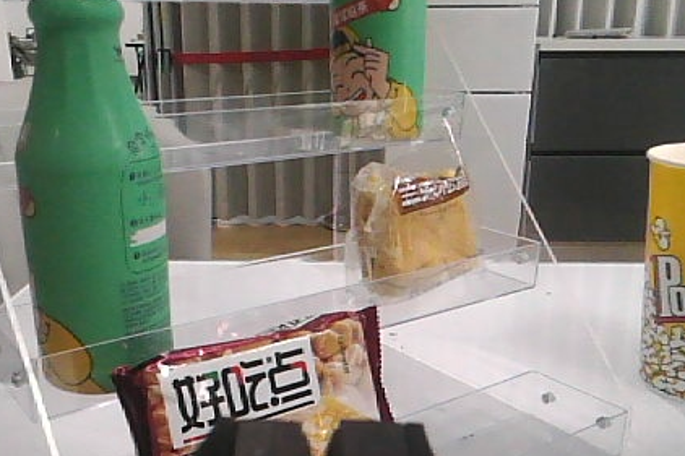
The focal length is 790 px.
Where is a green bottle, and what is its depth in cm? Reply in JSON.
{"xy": [90, 179], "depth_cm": 35.2}
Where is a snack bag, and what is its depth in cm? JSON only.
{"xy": [310, 374], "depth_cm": 39.2}
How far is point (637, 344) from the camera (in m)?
0.699
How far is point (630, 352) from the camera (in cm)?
68.6
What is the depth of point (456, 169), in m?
0.500
